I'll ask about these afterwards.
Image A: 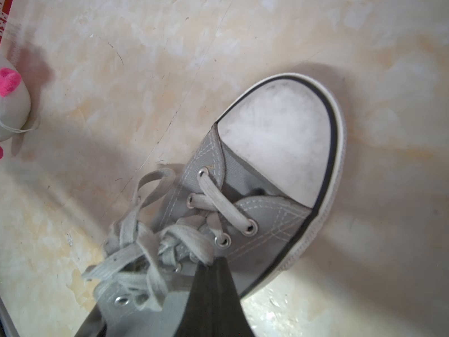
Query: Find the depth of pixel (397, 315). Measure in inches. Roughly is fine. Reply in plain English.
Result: Looking through the camera, pixel (397, 315) is about 4 inches away.
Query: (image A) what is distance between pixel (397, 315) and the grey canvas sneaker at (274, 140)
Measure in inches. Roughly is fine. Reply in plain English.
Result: The distance separating pixel (397, 315) and the grey canvas sneaker at (274, 140) is roughly 4 inches.
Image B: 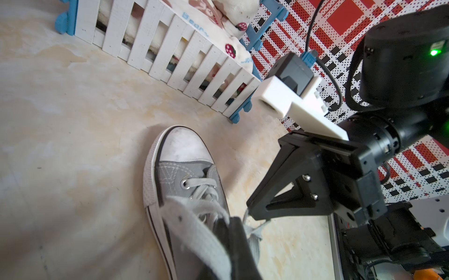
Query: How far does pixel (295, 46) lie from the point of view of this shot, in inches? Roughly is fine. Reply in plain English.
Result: From the look of it, pixel (295, 46) is 22 inches from the camera.
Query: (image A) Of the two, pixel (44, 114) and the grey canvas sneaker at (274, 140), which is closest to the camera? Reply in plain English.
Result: Between pixel (44, 114) and the grey canvas sneaker at (274, 140), the one more in the foreground is the grey canvas sneaker at (274, 140).
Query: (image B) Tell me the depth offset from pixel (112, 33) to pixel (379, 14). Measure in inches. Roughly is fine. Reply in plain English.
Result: The distance from the camera to pixel (379, 14) exceeds that to pixel (112, 33) by 9 inches.
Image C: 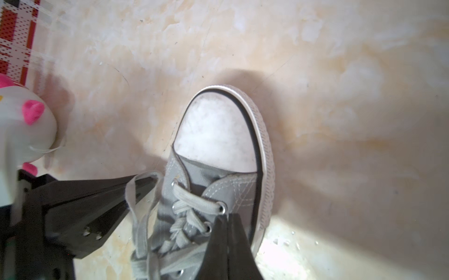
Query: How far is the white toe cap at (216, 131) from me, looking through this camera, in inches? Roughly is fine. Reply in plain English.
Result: The camera is separated from the white toe cap at (216, 131) by 4 inches.
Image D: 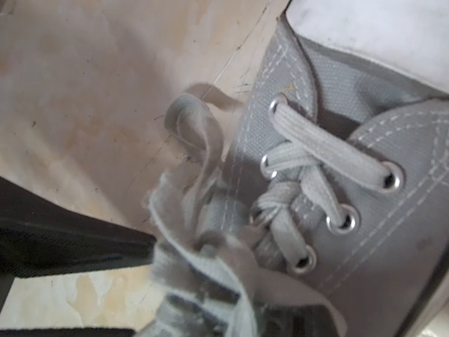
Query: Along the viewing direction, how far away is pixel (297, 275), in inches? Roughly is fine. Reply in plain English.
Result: Seen from the camera, pixel (297, 275) lies at a depth of 4 inches.
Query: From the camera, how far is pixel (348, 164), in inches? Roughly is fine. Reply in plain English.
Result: From the lens, pixel (348, 164) is about 4 inches away.
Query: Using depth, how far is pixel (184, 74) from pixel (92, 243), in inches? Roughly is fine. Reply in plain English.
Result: The distance separating pixel (184, 74) and pixel (92, 243) is roughly 4 inches.
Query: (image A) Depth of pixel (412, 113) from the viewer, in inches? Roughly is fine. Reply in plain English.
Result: The estimated depth of pixel (412, 113) from the camera is 5 inches.
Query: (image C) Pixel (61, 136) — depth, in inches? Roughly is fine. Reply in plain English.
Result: Along the camera's viewing axis, pixel (61, 136) is 11 inches out.
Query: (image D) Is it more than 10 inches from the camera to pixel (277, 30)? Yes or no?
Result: No
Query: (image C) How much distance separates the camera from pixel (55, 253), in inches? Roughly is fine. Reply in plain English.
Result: Looking through the camera, pixel (55, 253) is about 5 inches away.
